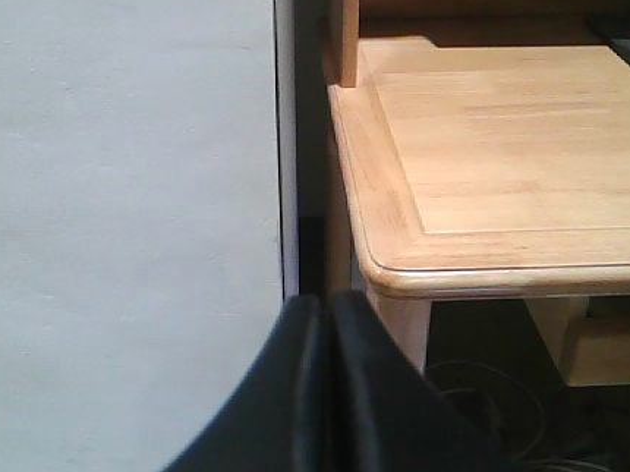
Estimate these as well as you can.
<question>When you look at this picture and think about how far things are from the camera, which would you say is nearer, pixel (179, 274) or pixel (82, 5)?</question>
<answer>Pixel (82, 5)</answer>
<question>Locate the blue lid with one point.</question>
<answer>I can't answer that: there isn't a blue lid in the photo.</answer>
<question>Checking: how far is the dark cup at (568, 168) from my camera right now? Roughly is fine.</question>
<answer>I can't spot any dark cup.</answer>
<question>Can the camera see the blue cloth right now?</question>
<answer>No</answer>
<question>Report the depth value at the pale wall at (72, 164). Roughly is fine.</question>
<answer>74cm</answer>
